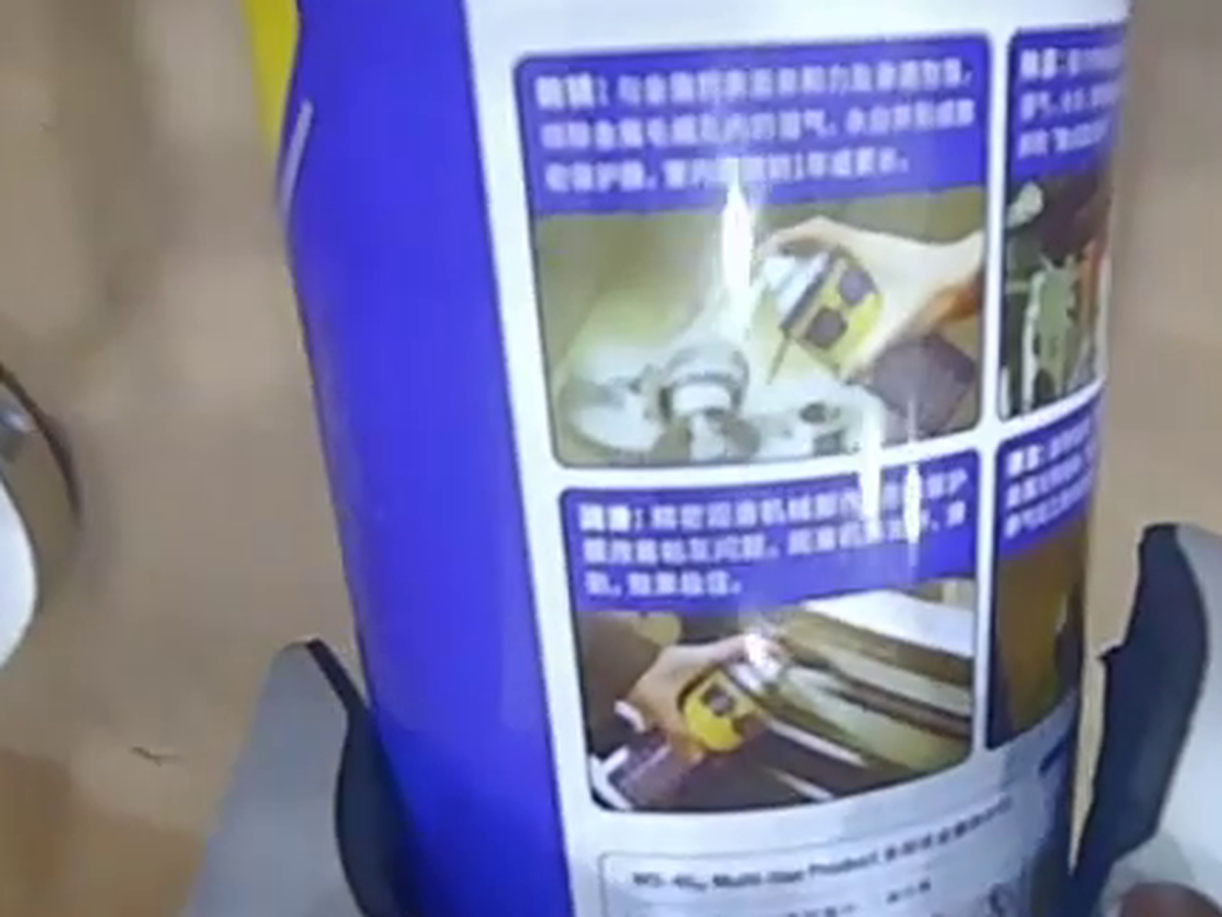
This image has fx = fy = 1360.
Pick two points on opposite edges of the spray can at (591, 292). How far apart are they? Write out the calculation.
Actual size ≈ 5.2 cm
Endpoints: (295, 292), (1107, 292)
Size in pixels = 1107 - 295 = 812 px
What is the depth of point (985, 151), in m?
0.08
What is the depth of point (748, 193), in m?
0.07
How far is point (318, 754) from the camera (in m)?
0.11
